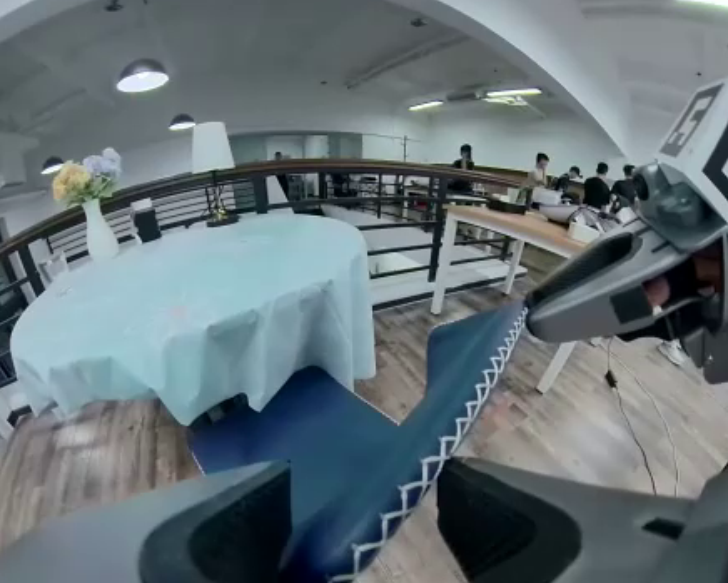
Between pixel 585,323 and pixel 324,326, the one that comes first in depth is pixel 585,323.
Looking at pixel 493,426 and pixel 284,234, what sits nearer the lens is pixel 284,234.
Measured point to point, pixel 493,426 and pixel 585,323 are 1.083 m apart.
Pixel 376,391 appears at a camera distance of 1.132 m.
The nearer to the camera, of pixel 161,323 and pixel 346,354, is pixel 161,323.
